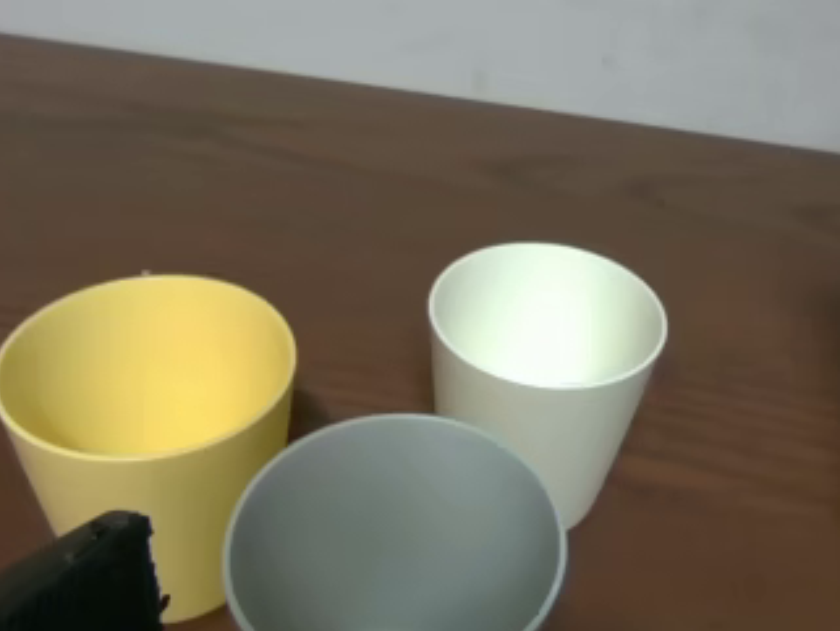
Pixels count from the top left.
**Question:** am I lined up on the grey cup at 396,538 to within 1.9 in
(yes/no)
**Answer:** no

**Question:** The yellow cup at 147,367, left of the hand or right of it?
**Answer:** left

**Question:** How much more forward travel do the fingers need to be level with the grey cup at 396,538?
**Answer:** around 109 mm

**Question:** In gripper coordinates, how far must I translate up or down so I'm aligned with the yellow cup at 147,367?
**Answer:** down: 79 mm

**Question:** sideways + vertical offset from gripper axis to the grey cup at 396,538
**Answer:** left: 42 mm, down: 106 mm

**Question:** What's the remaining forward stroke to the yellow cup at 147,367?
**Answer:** around 154 mm

